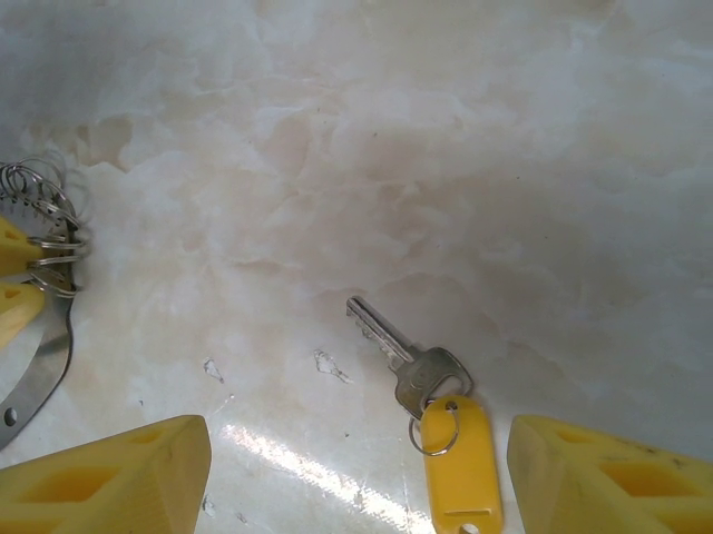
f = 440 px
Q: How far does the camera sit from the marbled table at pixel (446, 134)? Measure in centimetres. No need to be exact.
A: 16 cm or so.
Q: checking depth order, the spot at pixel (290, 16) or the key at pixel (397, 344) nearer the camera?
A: The key at pixel (397, 344).
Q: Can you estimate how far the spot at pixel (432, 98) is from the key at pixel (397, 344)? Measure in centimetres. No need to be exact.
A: That's roughly 9 cm.
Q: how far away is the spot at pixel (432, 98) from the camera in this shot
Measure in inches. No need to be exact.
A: 6 in, roughly.
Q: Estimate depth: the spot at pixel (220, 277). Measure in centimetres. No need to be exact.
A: Around 18 cm.
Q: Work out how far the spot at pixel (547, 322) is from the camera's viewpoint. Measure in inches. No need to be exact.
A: The spot at pixel (547, 322) sits about 5 in away.
